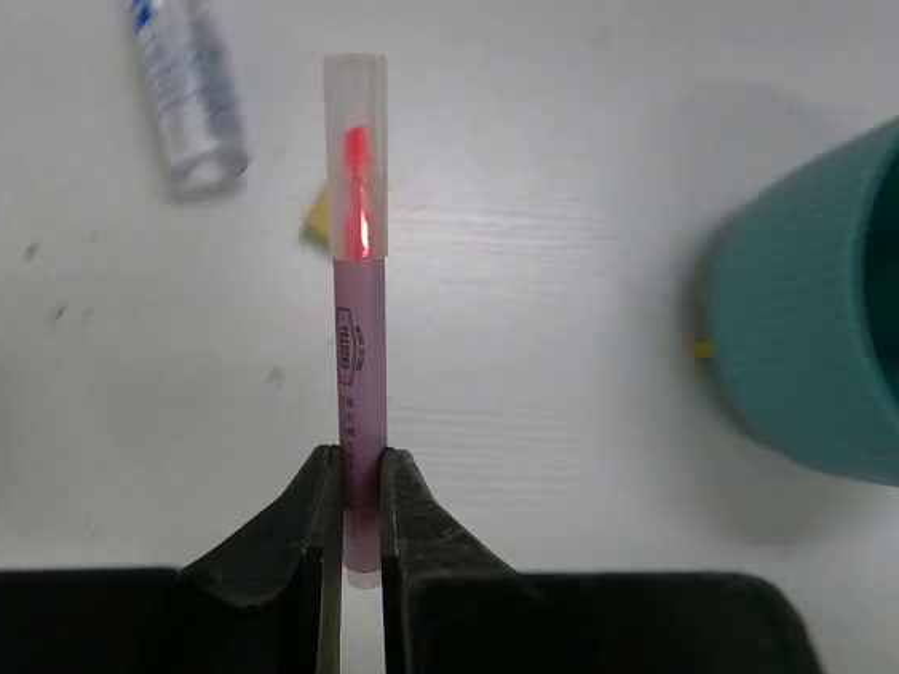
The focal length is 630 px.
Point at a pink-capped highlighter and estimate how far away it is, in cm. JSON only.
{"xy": [353, 79], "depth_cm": 11.7}
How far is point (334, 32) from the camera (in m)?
0.28
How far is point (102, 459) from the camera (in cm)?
25.1
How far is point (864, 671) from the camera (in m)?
0.32
